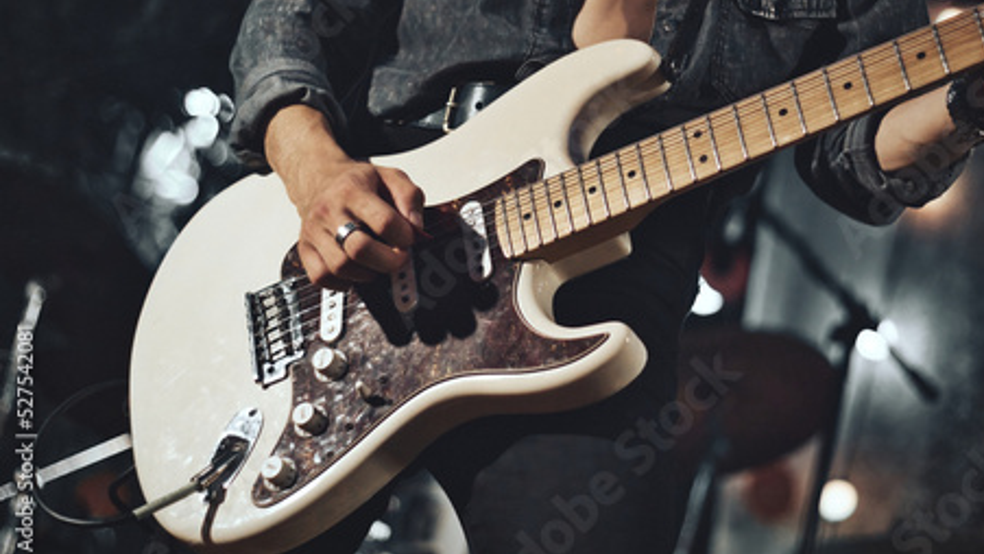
How long is it, the guitar bridge?
approx. 7.4 centimeters
For this image, determine the depth of the guitar bridge.
approx. 89.0 centimeters
Do you know how wide the jacket cuff near (273, 99) is?
approx. 8.9 centimeters
Straight-line distance, the guitar bridge near (273, 332) to the leather bracelet near (978, 112)?
approx. 52.4 centimeters
